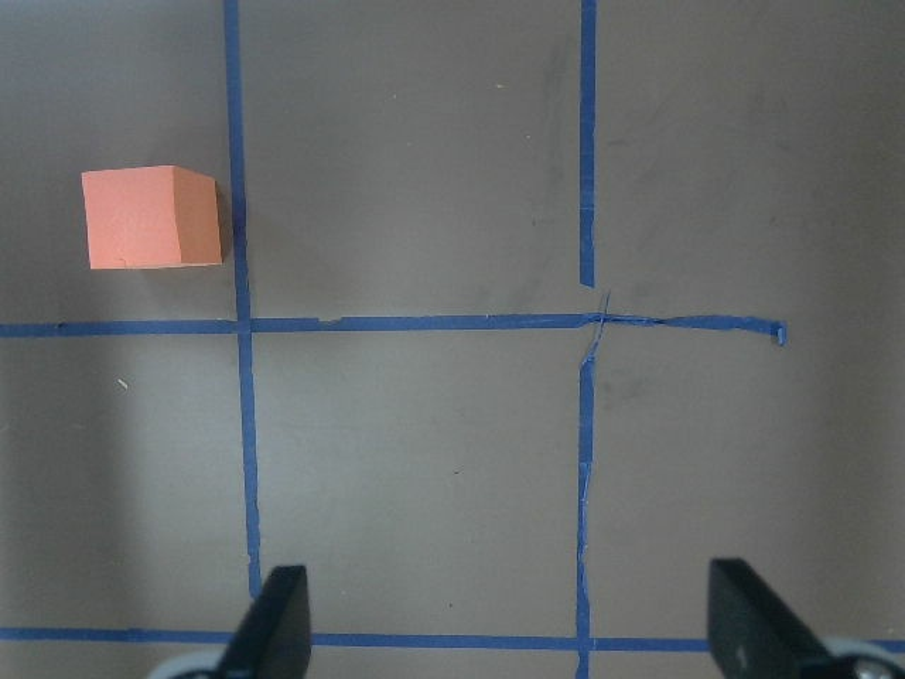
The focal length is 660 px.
forward distance from the jaw tips along the gripper's pointing direction to the orange block:
0.260 m
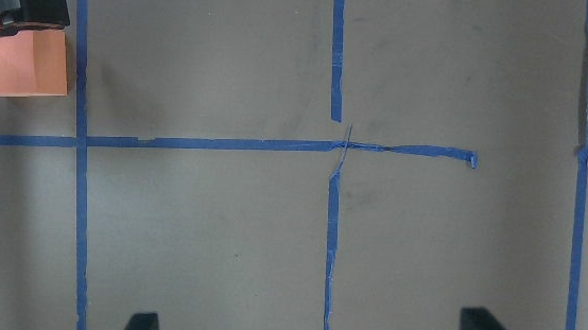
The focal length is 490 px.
forward distance from the jaw tips along the gripper's pointing direction to the orange block:
0.263 m
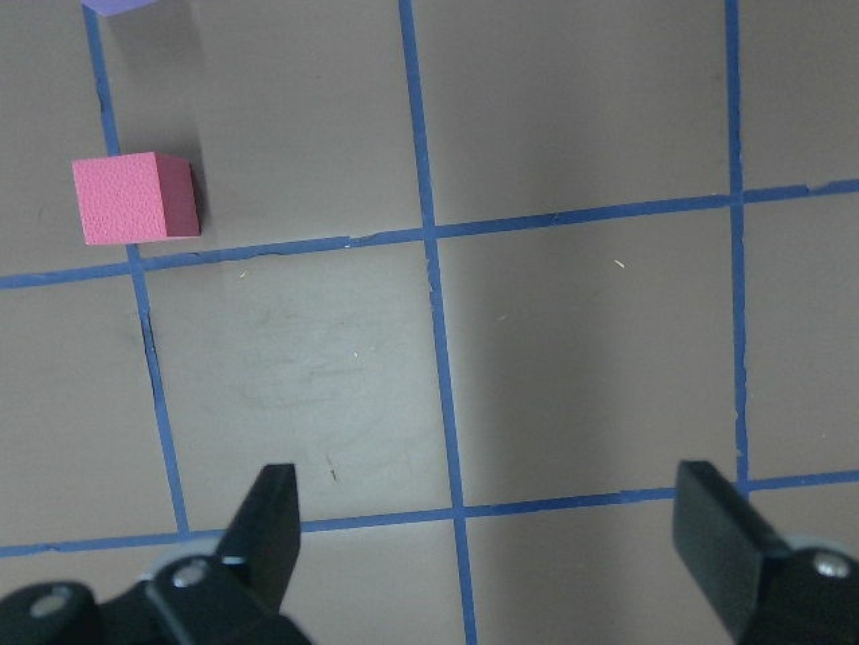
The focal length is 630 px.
forward distance from the jaw tips along the gripper's pointing direction to the pinkish-red block at (136, 198):
0.298 m
